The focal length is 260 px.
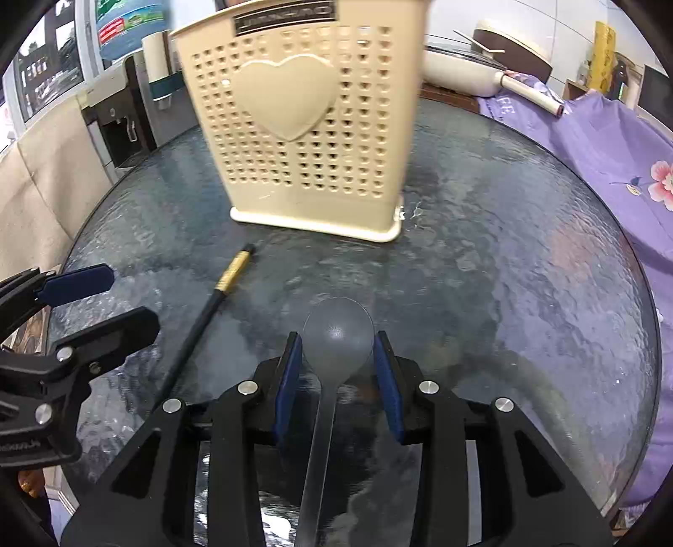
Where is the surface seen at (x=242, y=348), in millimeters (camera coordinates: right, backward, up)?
(-52, -133, -42)

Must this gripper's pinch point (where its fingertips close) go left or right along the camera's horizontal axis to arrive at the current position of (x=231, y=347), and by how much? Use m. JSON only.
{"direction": "left", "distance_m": 0.060}

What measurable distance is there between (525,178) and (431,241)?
0.21 metres

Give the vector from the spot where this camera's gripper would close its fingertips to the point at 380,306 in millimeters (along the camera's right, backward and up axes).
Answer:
(25, -19, 17)

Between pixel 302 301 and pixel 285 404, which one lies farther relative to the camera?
pixel 302 301

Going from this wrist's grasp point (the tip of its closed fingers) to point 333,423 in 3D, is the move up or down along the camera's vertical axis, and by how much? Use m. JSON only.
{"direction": "down", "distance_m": 0.035}

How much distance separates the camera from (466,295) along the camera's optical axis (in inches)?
5.90

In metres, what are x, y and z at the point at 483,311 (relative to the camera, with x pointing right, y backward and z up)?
(0.092, -0.142, -0.024)

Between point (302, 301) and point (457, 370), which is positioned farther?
point (302, 301)

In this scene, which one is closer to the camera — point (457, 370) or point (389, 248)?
point (457, 370)

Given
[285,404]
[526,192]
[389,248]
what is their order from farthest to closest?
[526,192] → [389,248] → [285,404]

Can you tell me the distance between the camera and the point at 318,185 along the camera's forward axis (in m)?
0.16

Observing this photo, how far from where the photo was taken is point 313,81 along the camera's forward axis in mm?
100

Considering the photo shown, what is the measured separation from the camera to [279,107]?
0.12 m

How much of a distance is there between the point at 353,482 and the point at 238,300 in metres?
0.12

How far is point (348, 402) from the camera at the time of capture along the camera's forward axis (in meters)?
0.12

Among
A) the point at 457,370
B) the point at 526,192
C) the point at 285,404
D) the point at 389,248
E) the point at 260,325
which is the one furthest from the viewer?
the point at 526,192

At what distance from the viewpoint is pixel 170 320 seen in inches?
5.64

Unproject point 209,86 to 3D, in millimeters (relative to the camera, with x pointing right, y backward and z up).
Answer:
(-73, -107, 107)

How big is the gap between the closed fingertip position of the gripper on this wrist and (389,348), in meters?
0.03

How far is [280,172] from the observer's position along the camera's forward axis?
15.4 centimetres

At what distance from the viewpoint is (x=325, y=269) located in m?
0.17

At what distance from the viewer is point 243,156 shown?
0.15 meters

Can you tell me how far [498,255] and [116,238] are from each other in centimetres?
36.0

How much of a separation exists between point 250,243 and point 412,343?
0.13 m

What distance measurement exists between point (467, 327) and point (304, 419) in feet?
0.34

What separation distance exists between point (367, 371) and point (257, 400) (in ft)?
0.22
